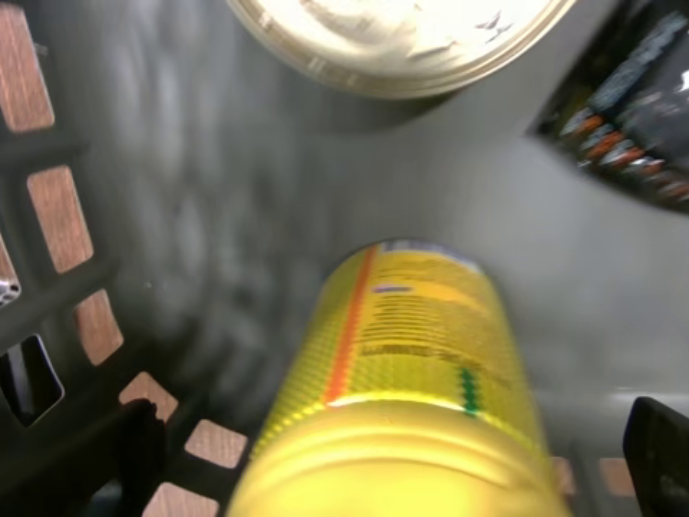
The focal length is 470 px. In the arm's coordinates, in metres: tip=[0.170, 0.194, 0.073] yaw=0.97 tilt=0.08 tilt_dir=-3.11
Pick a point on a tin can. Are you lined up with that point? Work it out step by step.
Tin can: at (404, 432)
Spot straight below the gripper: (399, 300)
Error right in the picture ≈ 0.003 m
Error up in the picture ≈ 0.020 m (measured parallel to the ground, though from here the point appears below the landing spot)
Picture right, in the arm's axes = (cos(yaw), sin(yaw)) = (cos(0.97), sin(0.97)) = (0.565, 0.825)
Picture up, in the arm's axes = (-sin(yaw), cos(yaw)) = (-0.825, 0.565)
Move = error right × picture right + error up × picture up = 0.003 × (0.565, 0.825) + 0.020 × (-0.825, 0.565) = (-0.015, 0.014) m
Goal = tip + move = (0.170, 0.194) + (-0.015, 0.014) = (0.155, 0.208) m
Length of the move = √((-0.015)² + 0.014²) = 0.021 m
Lined up (within 0.02 m)? 0.021 ≥ 0.02, so no
